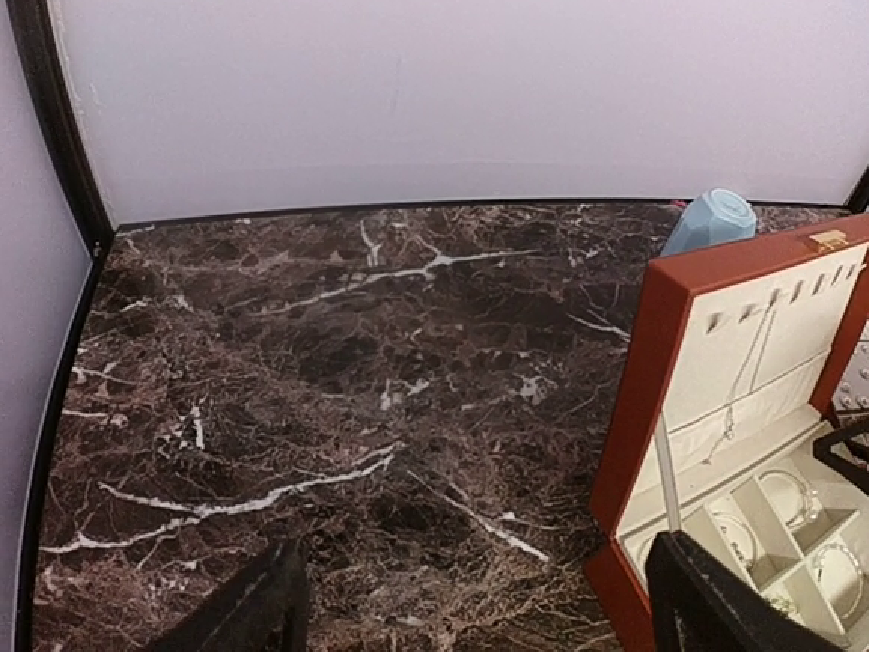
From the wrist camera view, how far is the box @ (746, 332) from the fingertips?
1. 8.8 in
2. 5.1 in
1
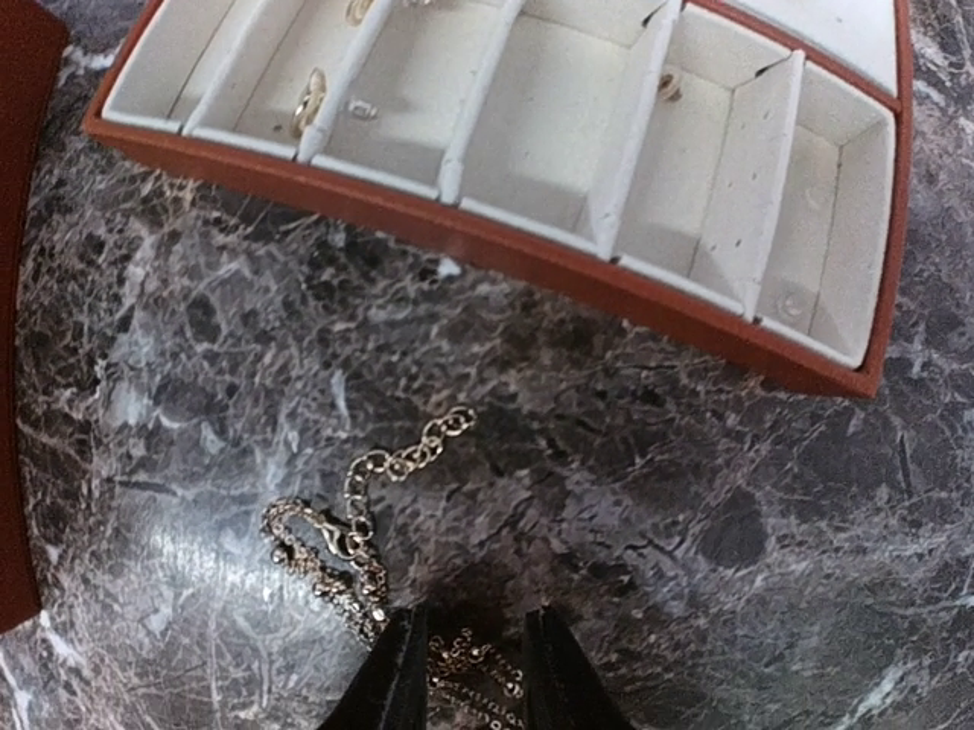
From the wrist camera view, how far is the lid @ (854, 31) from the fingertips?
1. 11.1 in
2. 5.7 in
2
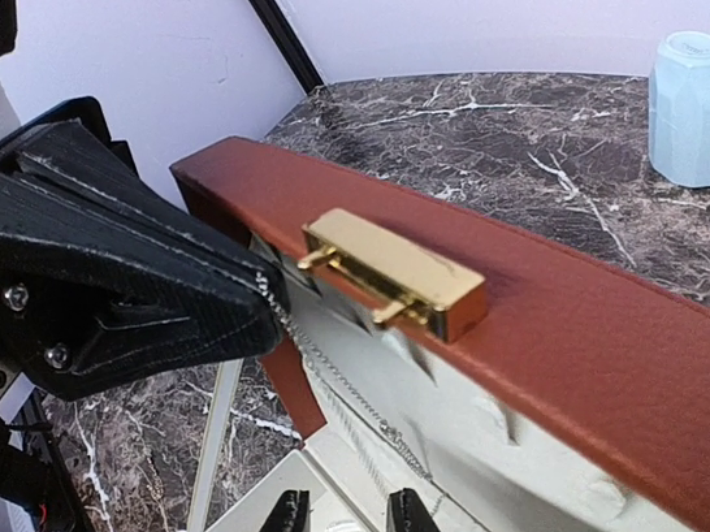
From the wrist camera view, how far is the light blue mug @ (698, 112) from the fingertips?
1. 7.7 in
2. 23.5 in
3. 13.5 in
3
